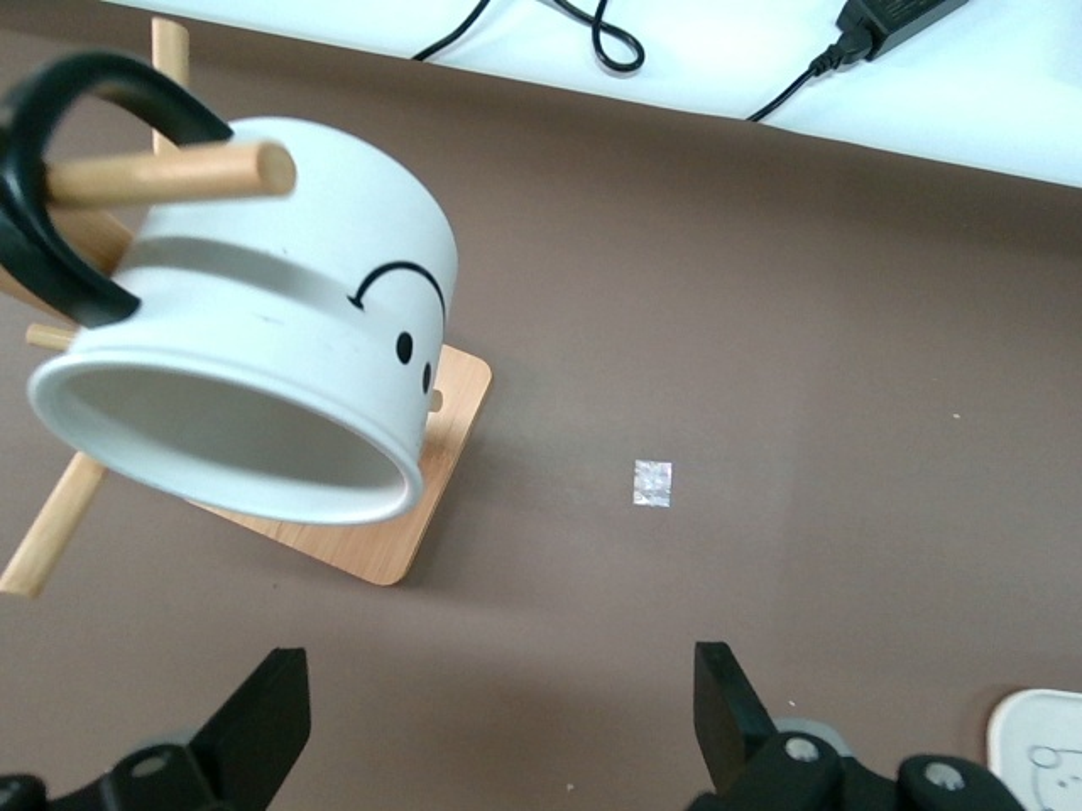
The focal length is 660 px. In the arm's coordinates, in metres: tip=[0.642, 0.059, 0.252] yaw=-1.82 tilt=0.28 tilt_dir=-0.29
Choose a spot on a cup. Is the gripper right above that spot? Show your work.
Cup: at (254, 338)
Going straight down, the gripper lands at: (528, 588)
Gap right in the image ≈ -0.051 m
Gap up in the image ≈ 0.074 m
Image right, in the arm's axes = (cos(yaw), sin(yaw)) = (cos(-1.82), sin(-1.82)) = (-0.247, -0.969)
Image up, in the arm's axes = (-sin(yaw), cos(yaw)) = (0.969, -0.247)
Move = gap right × image right + gap up × image up = -0.051 × (-0.247, -0.969) + 0.074 × (0.969, -0.247) = (0.084, 0.031) m
Goal = tip + move = (0.642, 0.059) + (0.084, 0.031) = (0.726, 0.090) m
Distance to move = √(0.084² + 0.031²) = 0.090 m
Lined up (within 0.02 m)? 0.090 ≥ 0.02, so no
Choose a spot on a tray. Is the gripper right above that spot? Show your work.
Tray: at (1040, 735)
Going straight down, the gripper lands at: (528, 588)
Gap right in the image ≈ 0.316 m
Gap up in the image ≈ -0.096 m
Image right, in the arm's axes = (cos(yaw), sin(yaw)) = (cos(-1.82), sin(-1.82)) = (-0.247, -0.969)
Image up, in the arm's axes = (-sin(yaw), cos(yaw)) = (0.969, -0.247)
Move = gap right × image right + gap up × image up = 0.316 × (-0.247, -0.969) + (-0.096) × (0.969, -0.247) = (-0.171, -0.282) m
Goal = tip + move = (0.642, 0.059) + (-0.171, -0.282) = (0.471, -0.223) m
Distance to move = √((-0.171)² + (-0.282)²) = 0.330 m
Lined up (within 0.02 m)? 0.330 ≥ 0.02, so no
